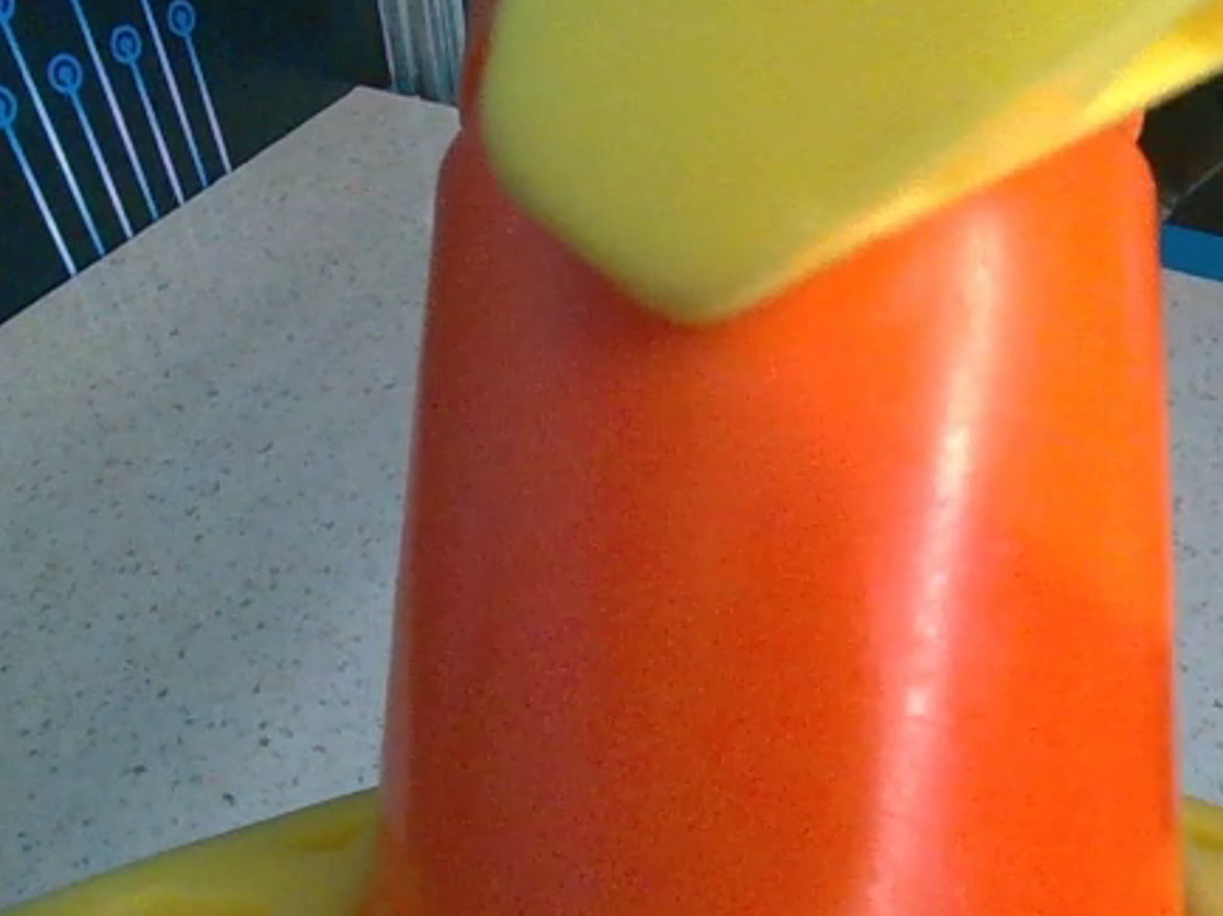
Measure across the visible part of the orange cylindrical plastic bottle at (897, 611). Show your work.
True size ≈ 4.6 cm
Edges: (398, 611), (1170, 611)
Size in pixels = 1170 - 398 = 772 px
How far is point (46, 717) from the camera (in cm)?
34.8
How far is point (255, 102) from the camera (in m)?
0.607
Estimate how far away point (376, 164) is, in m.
0.614
